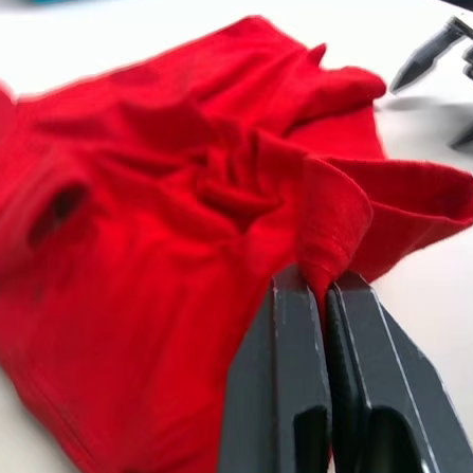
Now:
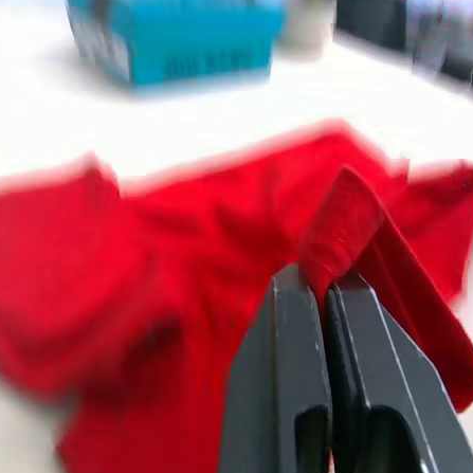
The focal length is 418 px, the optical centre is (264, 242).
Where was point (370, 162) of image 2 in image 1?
[292, 44]
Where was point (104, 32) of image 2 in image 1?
out of view
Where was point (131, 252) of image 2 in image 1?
[27, 153]
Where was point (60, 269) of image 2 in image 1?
out of view
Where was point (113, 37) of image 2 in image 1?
out of view
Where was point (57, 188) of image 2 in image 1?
out of view
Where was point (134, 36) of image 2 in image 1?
out of view
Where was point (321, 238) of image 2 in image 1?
on the gripper
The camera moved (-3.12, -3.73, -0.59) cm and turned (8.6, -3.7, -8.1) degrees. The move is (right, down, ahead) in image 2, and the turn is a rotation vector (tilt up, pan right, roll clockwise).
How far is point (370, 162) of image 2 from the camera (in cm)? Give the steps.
Match in image 1: (292, 44)
Lens distortion: small
Corrected for the turn = (292, 44) rotated by (-8.6, 3.7, 8.1) degrees = (339, 122)
Shift in y = 122 - 162 = -40 px
Pixels from centre = 122 - 242 = -120 px
Depth = (focal length × move down - pixels from centre × move ahead) / shift = (418 × (-3.73) - (-120) × (-0.59)) / (-40) = (-1559.14 - 70.8) / (-40) = -1629.94 / (-40) = 40.7 cm
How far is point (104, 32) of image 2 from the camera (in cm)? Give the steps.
Match in image 1: out of view, so can't triangulate
Depth by eye ≈ 43.9 cm
